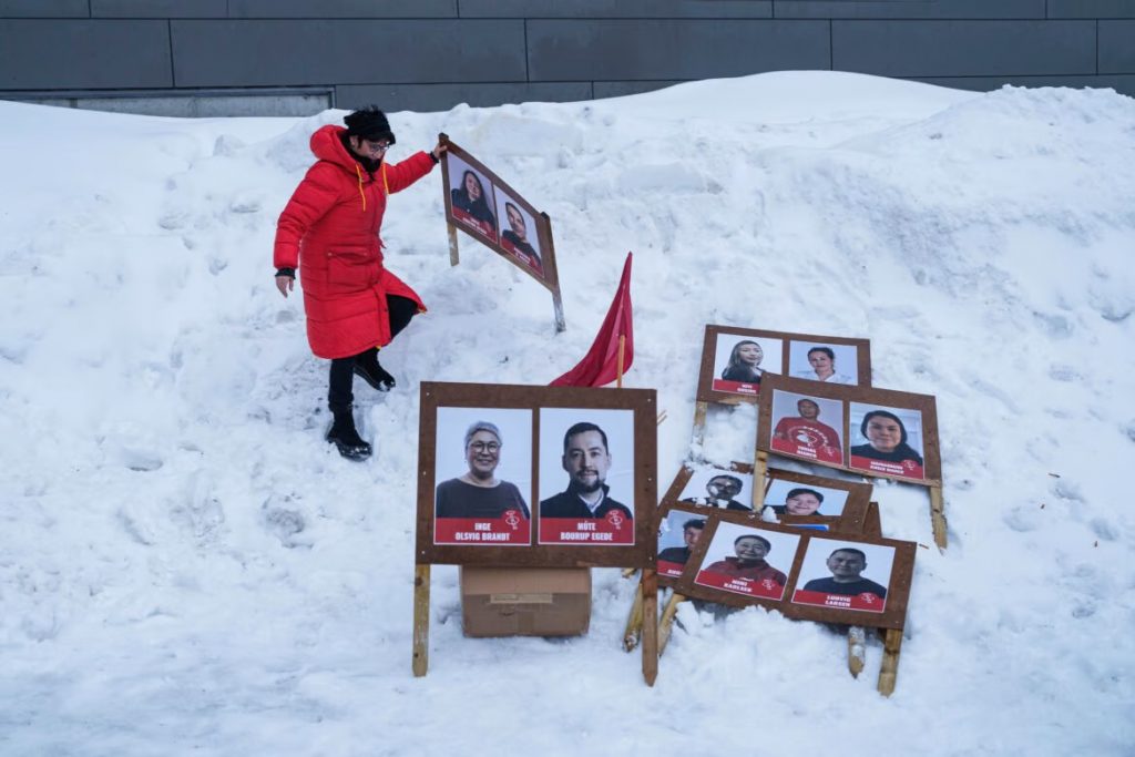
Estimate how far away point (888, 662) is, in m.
4.973
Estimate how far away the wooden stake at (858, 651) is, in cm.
505.1
